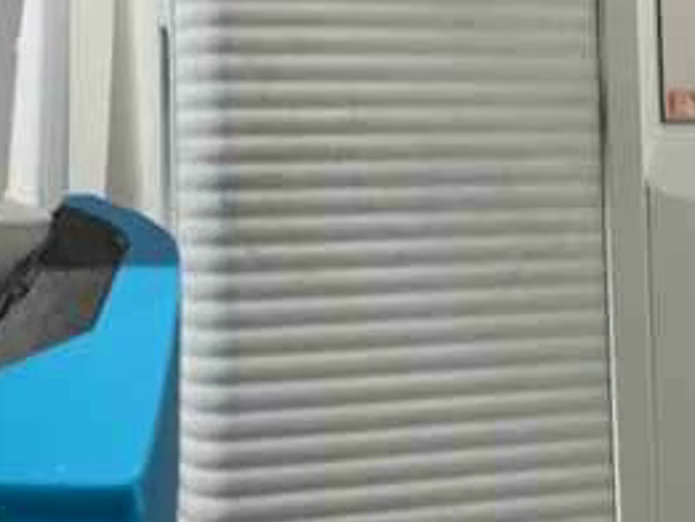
How far does the camera sit from point column 272, row 435? Answer in a sentence.
Answer:
Its depth is about 33cm.
Find the depth of point column 166, row 107. Tell me briefly.
Answer:
About 33cm from the camera.
How far is point column 547, row 347 to point column 166, row 107? Tell me briefly.
Answer:
About 13cm, straight-line.
I'd like the distance from the camera to point column 504, row 310. Tell me briefly.
Answer:
Somewhere near 35cm.
